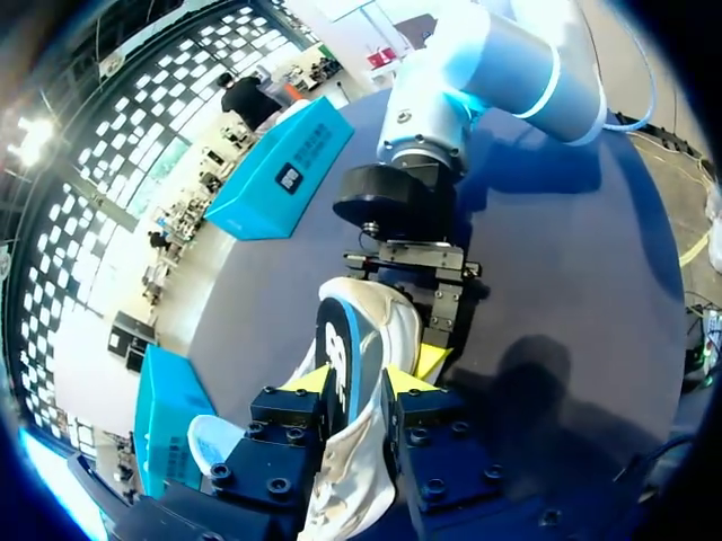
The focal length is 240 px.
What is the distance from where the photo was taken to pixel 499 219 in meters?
0.24

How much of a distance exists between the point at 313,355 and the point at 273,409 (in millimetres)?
106

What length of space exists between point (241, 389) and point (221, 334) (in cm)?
18.1

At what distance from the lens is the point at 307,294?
362 mm

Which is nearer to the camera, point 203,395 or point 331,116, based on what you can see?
point 203,395

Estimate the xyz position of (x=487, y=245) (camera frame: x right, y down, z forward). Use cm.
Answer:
(14.0, -3.3, 23.2)

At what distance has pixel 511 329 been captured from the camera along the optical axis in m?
0.18

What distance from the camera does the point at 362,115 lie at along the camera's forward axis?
0.62 metres

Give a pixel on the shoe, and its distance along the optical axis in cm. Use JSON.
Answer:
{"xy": [377, 327], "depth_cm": 14.5}

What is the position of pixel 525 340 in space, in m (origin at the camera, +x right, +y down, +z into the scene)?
(0.148, 0.058, 0.169)

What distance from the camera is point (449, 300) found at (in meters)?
0.17

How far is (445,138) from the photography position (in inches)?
6.99

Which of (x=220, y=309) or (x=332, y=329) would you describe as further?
(x=220, y=309)

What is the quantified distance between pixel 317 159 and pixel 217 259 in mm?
3678

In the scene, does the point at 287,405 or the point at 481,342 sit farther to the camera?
the point at 481,342

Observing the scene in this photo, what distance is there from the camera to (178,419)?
0.29 m

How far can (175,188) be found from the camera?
493.5 centimetres

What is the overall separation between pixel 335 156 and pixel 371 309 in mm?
509
